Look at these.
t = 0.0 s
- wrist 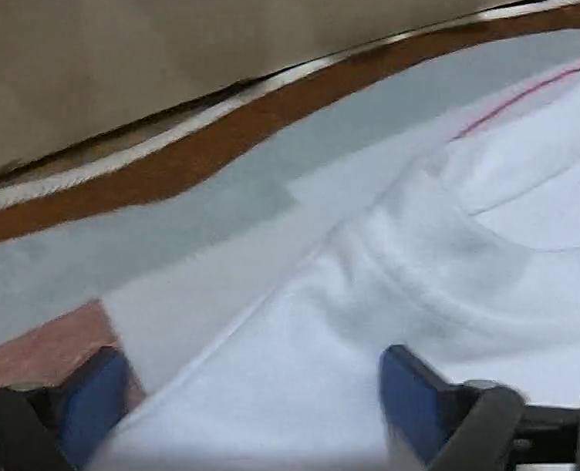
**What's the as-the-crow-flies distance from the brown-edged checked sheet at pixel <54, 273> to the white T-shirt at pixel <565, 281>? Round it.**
6in.

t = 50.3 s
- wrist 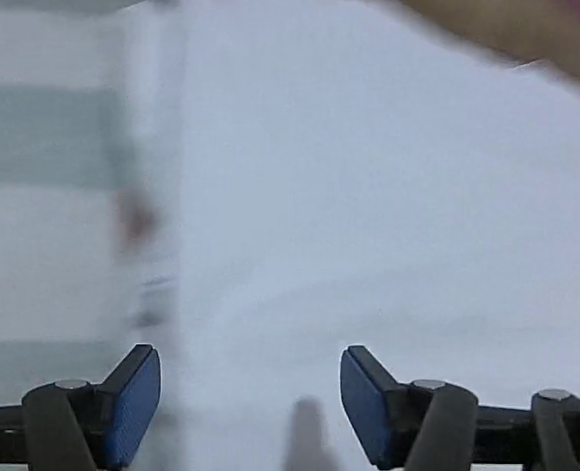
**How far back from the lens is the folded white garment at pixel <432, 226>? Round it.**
11in.

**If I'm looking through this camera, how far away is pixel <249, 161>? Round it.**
10in.

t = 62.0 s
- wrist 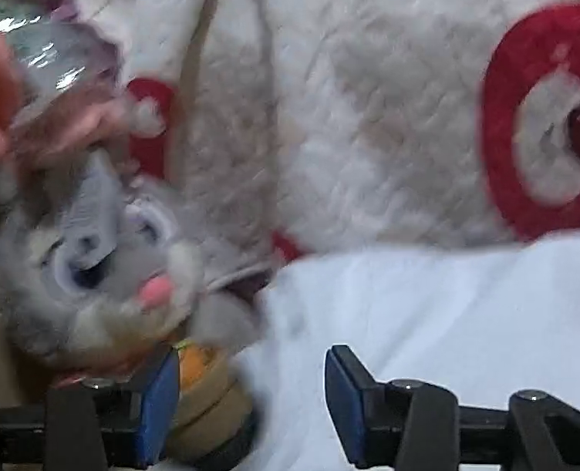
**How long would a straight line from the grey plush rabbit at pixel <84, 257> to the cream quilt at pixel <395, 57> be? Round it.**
12in.

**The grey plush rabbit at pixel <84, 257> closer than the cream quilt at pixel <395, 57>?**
Yep.

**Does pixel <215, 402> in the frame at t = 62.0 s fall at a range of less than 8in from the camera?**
Nope.

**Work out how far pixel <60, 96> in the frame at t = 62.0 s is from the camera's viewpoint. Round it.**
15in.

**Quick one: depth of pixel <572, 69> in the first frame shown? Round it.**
9in.

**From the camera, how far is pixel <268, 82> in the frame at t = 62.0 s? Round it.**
20in.

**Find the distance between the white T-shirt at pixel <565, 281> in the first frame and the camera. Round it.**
6in.

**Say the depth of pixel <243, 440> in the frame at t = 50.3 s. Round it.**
7in.

